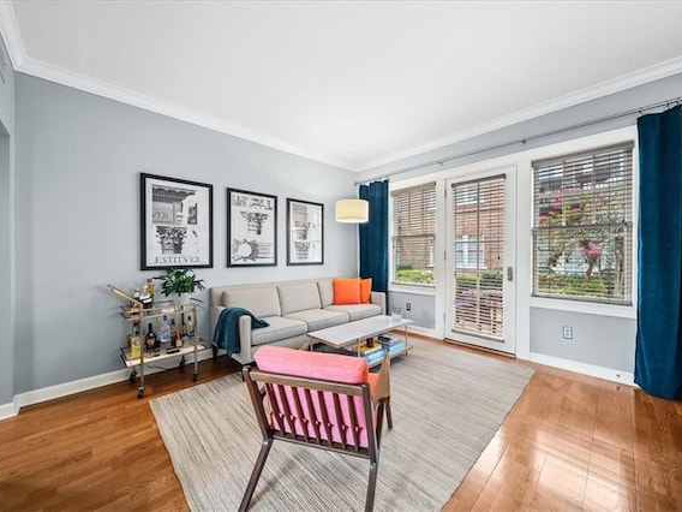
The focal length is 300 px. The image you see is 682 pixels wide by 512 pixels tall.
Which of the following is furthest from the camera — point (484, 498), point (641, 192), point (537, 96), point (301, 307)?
point (301, 307)

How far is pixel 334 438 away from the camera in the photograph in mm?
1426

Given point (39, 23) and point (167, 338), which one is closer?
point (39, 23)

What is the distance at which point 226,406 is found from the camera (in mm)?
2430

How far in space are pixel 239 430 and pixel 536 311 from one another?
3170mm

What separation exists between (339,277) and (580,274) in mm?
3241

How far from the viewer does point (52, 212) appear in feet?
8.54

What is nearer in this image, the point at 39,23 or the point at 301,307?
the point at 39,23

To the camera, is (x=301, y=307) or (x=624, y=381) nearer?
(x=624, y=381)

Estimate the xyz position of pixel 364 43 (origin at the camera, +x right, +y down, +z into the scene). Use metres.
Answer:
(0.18, -1.59, 2.24)

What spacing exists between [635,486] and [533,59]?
9.66 feet

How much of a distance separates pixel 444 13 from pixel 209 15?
1552mm

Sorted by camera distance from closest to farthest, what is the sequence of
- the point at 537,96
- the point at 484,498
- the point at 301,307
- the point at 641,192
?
the point at 484,498 < the point at 641,192 < the point at 537,96 < the point at 301,307

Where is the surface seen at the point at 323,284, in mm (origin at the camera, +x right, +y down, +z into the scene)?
(-257, 426, 4514)

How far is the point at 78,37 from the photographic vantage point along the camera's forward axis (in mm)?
2245

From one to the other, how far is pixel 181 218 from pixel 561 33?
373 cm

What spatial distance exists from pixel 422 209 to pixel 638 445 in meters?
3.27

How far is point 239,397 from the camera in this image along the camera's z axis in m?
2.59

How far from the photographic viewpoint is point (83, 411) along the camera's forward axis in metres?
2.38

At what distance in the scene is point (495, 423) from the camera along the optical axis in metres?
2.12

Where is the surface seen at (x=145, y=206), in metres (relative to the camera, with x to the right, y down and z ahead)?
(-1.97, -0.50, 3.07)

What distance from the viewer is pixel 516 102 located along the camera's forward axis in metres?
3.13

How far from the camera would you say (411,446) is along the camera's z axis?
188cm
